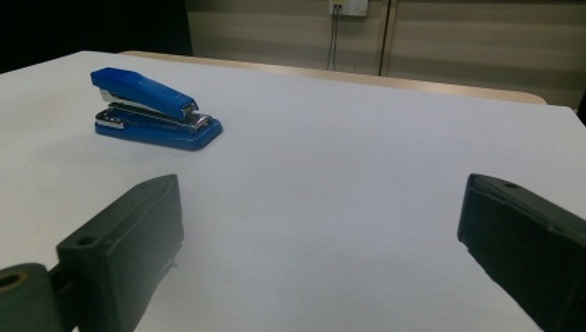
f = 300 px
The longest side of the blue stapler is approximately 126mm.
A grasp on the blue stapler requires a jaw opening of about 59mm.
